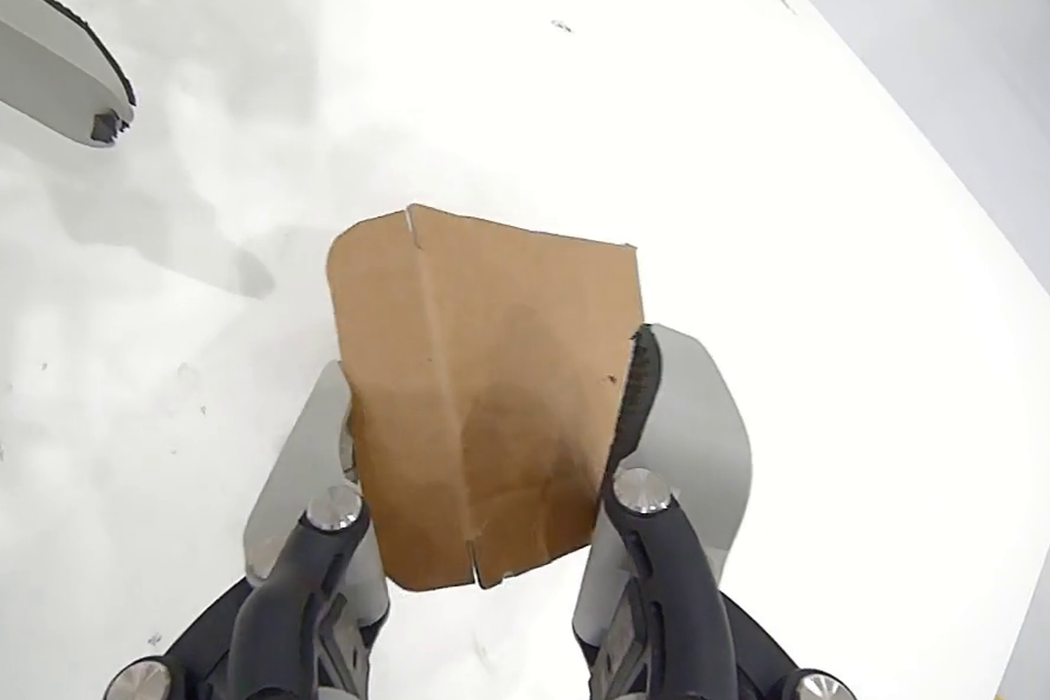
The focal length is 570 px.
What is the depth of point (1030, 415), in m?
0.352
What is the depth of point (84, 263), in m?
0.201
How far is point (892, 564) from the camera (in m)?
0.299
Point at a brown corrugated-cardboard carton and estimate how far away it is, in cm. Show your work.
Pixel: (484, 341)
Edge pixels: (474, 219), (525, 571)
Size in pixels = sqrt((525 - 474)^2 + (571 - 219)^2) = 356 px
Physical size ≈ 7.6 cm
Distance from the camera = focal length * physical size / size in pixels = 570 * 7.6 / 356 = 12.2 cm
